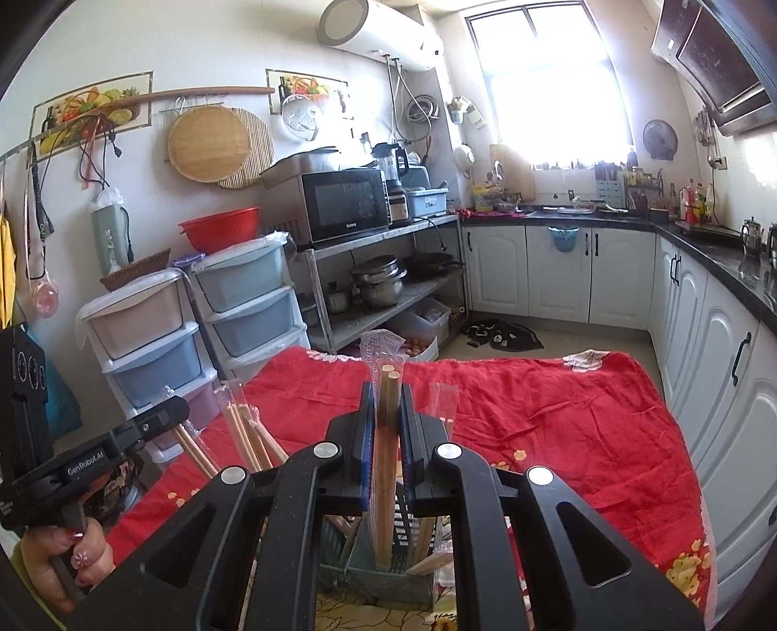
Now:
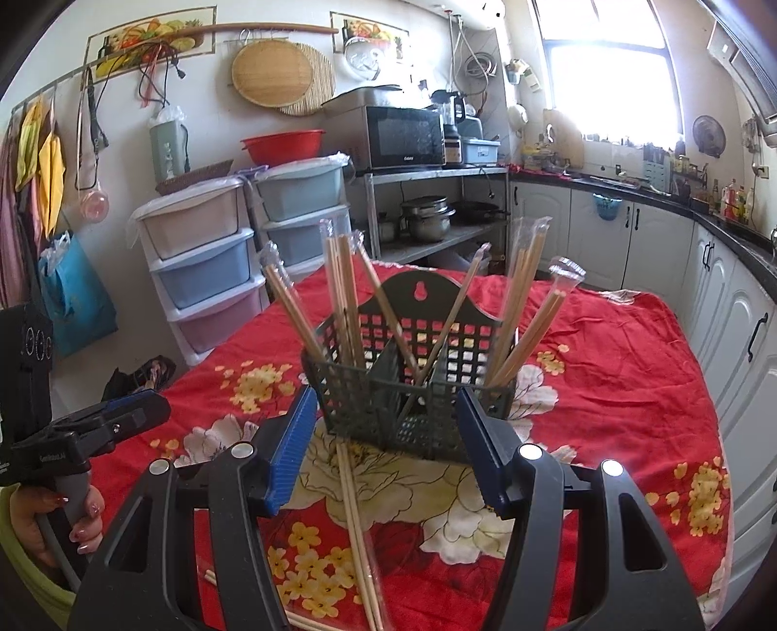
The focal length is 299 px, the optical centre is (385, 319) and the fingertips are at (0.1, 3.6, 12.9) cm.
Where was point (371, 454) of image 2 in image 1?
[317, 599]
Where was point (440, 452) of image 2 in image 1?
[380, 598]
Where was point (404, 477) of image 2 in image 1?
[347, 622]
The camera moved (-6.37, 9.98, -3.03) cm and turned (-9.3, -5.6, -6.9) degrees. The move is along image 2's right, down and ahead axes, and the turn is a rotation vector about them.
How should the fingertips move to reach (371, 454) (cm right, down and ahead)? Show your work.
Same point in image 1: (317, 599)
Lens distortion: too large to triangulate
Depth by eye: about 26.5 cm
Right of the camera: about -1.4 cm
Down from the camera: about 12.9 cm
From the fingertips = (right, down, depth) - fingertips = (-1.4, 12.9, 26.5) - (0.1, 3.6, 12.9) = (-1.5, 9.3, 13.6) cm
If I closed now, would that point be between the fingertips? no
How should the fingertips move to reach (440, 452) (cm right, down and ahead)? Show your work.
Same point in image 1: (380, 598)
Lens distortion: too large to triangulate
Depth by eye: about 25.4 cm
Right of the camera: about 5.1 cm
Down from the camera: about 12.3 cm
From the fingertips = (right, down, depth) - fingertips = (5.1, 12.3, 25.4) - (0.1, 3.6, 12.9) = (5.0, 8.7, 12.5) cm
If I closed now, would that point be between the fingertips? no
